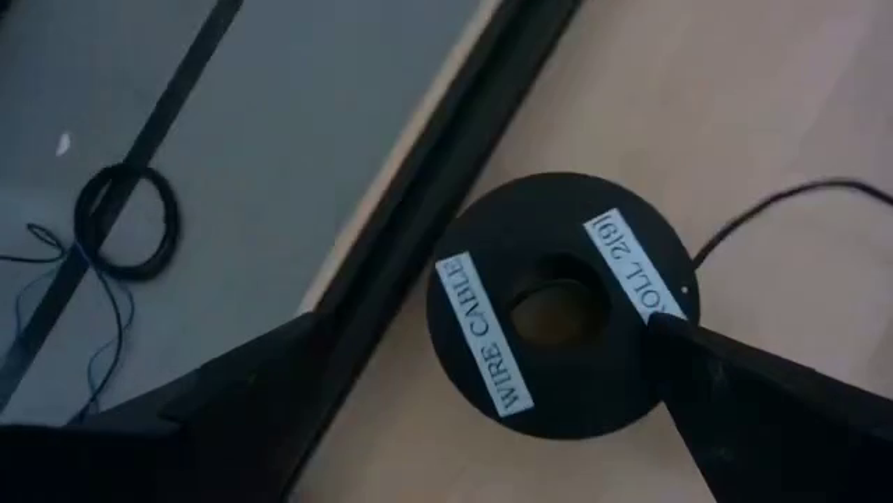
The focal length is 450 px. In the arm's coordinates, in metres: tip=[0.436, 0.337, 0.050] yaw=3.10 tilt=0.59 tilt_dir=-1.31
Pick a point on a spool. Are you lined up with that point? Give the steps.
Spool: at (560, 308)
Going straight down, the gripper lands at: (493, 335)
Gap right in the image ≈ 0.017 m
Gap up in the image ≈ 0.008 m
Image right, in the arm's axes = (cos(yaw), sin(yaw)) = (cos(3.10), sin(3.10)) = (-0.999, 0.042)
Image up, in the arm's axes = (-sin(yaw), cos(yaw)) = (-0.042, -0.999)
Move = gap right × image right + gap up × image up = 0.017 × (-0.999, 0.042) + 0.008 × (-0.042, -0.999) = (-0.017, -0.007) m
Target = tip + move = (0.436, 0.337) + (-0.017, -0.007) = (0.419, 0.330) m
Length of the move = √((-0.017)² + (-0.007)²) = 0.018 m
Lined up (within 0.02 m)? 0.018 < 0.02, so yes
